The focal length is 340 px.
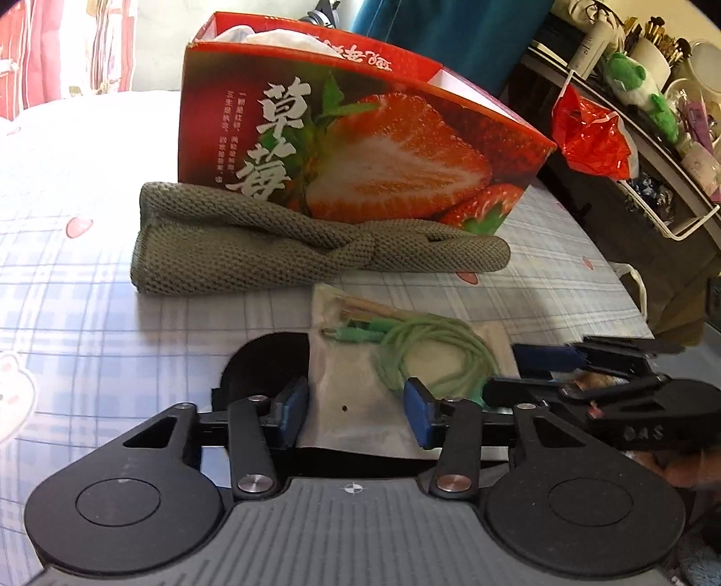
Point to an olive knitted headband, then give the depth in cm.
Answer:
(288, 238), 21.2 cm

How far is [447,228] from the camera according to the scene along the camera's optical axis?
279 millimetres

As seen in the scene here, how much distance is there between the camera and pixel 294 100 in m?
0.166

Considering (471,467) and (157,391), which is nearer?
(471,467)

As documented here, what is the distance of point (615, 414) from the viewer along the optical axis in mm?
110

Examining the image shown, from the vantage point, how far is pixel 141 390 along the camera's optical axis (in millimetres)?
143

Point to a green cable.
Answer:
[401, 354]

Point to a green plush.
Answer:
[639,90]

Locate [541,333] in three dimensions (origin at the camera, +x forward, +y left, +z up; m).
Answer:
(0.281, -0.176, -0.028)

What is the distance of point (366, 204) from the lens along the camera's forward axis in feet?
0.829

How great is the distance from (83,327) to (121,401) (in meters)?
0.053

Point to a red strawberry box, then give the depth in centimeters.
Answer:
(360,149), 20.8 centimeters

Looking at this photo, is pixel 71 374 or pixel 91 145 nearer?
pixel 71 374

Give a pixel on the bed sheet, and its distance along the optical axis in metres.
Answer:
[90,293], 0.160 metres

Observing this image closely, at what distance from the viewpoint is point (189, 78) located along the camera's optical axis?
0.133m

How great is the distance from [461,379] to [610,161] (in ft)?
1.553

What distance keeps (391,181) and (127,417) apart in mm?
230

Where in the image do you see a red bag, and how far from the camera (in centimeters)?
(590,135), 37.9 centimeters

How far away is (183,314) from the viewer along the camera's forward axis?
0.177 meters

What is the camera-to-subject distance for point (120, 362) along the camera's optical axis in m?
0.146

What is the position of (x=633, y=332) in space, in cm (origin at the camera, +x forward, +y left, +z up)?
(36.6, -40.7, -4.3)

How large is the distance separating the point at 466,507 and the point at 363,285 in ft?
0.644

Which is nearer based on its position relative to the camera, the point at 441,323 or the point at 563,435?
the point at 563,435
